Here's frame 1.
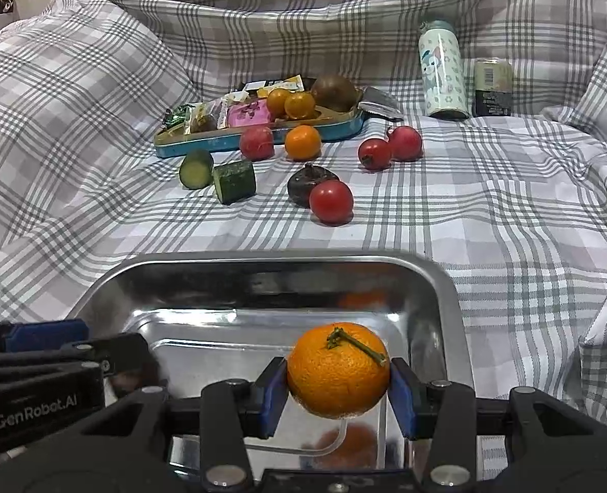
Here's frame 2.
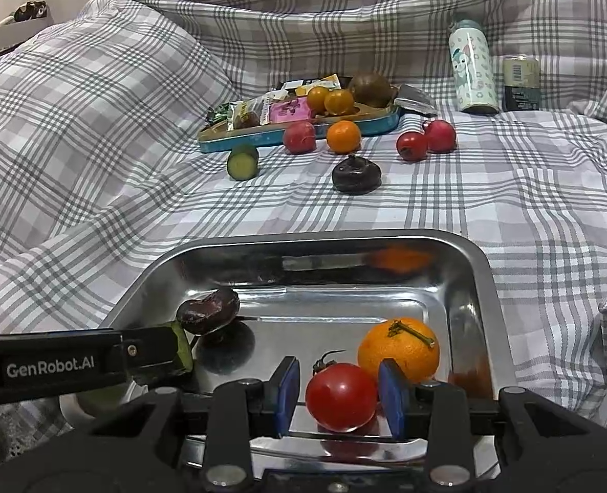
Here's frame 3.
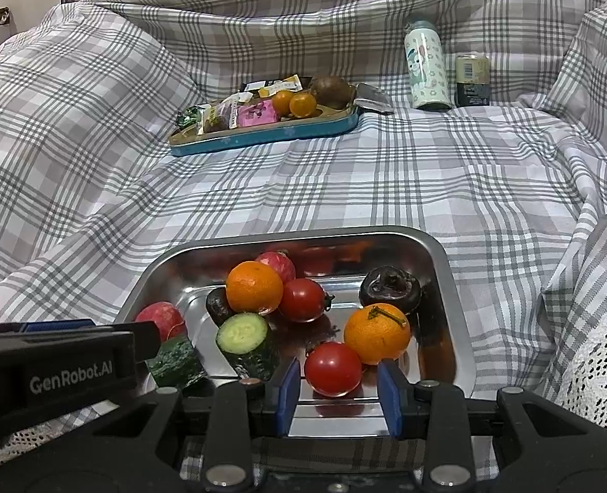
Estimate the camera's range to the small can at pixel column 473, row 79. 21.0 inches
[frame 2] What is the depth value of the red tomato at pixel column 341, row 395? 6.3 inches
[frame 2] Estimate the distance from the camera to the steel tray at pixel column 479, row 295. 7.8 inches
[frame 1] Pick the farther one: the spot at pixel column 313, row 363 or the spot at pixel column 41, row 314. the spot at pixel column 41, row 314
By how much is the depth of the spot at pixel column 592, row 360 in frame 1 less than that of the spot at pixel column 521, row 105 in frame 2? 12.6 inches
